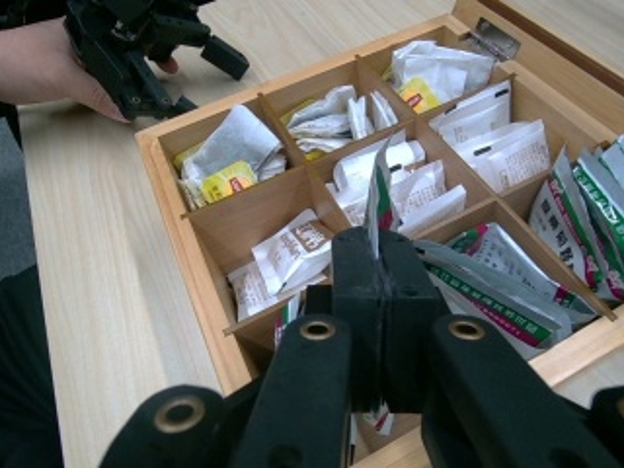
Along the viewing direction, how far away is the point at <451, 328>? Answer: 7.1 centimeters
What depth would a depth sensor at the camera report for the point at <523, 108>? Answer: 24.9 centimeters
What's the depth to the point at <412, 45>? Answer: 27.3 centimeters
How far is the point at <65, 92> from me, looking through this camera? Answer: 34.2 centimeters
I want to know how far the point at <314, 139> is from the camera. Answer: 26.7 centimeters
